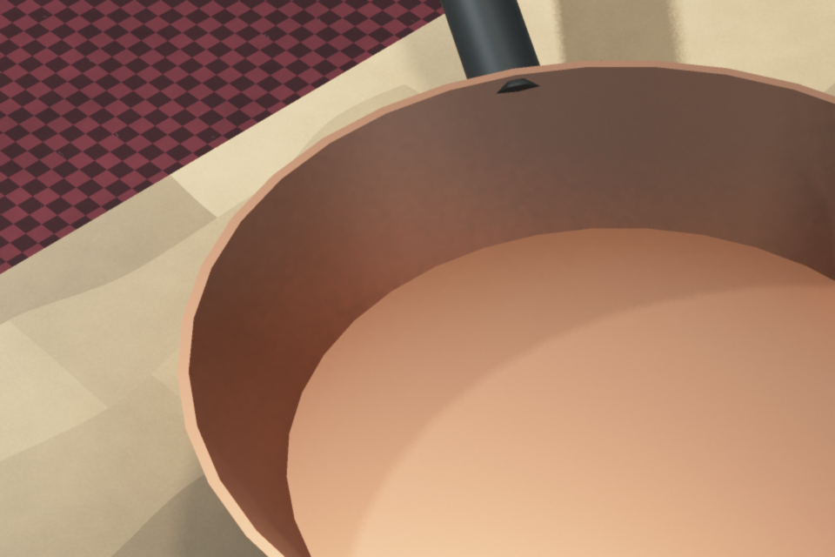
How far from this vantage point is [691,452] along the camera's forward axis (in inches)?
35.46

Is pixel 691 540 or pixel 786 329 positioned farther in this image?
pixel 786 329

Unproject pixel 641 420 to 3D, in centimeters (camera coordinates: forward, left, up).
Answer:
(91.0, -6.1, -3.9)

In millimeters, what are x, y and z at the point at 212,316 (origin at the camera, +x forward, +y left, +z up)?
(891, 55, -10)

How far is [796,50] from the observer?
1.036 meters

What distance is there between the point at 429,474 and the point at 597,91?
13.4 cm

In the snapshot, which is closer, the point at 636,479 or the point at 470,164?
the point at 636,479

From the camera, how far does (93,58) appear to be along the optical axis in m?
2.137

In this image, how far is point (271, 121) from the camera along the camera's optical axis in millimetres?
1014

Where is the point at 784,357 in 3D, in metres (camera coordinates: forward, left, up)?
(0.928, -0.102, -0.022)

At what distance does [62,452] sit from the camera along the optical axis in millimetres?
910

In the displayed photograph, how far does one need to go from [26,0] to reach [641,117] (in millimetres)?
1271

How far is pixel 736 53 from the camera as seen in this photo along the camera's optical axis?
1035mm

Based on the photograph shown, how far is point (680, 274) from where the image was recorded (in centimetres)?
95.4

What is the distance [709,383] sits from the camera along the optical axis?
92.0cm

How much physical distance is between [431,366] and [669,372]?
0.066 m

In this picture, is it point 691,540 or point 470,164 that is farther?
point 470,164

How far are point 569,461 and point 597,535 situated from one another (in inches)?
1.11

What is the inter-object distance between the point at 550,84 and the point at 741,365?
101mm

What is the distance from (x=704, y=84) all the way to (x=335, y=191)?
0.112 metres

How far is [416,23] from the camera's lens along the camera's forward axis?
2159mm
